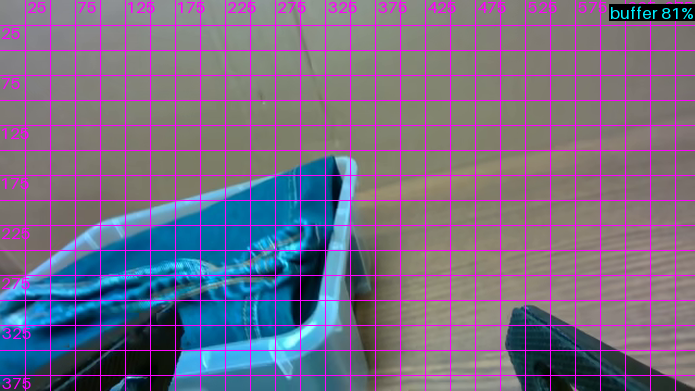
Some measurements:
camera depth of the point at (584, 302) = 301 mm
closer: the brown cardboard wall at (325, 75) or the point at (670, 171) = The point at (670, 171)
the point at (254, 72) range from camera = 584 mm
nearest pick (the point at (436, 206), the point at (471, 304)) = The point at (471, 304)
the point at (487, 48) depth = 538 mm
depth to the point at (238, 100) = 607 mm
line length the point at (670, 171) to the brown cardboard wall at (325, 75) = 482 mm
